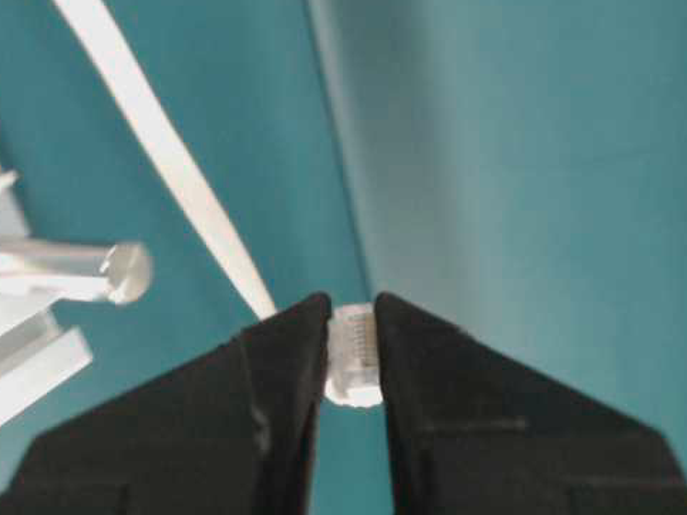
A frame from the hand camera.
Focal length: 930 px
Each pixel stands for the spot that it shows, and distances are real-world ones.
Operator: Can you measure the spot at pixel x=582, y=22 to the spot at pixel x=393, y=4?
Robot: The distance is about 0.068 meters.
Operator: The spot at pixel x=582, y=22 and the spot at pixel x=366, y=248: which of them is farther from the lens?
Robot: I'd go with the spot at pixel x=366, y=248.
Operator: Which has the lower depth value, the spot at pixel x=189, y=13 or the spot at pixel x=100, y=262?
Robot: The spot at pixel x=100, y=262 is closer to the camera.
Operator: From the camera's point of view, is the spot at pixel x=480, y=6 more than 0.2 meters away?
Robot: Yes.
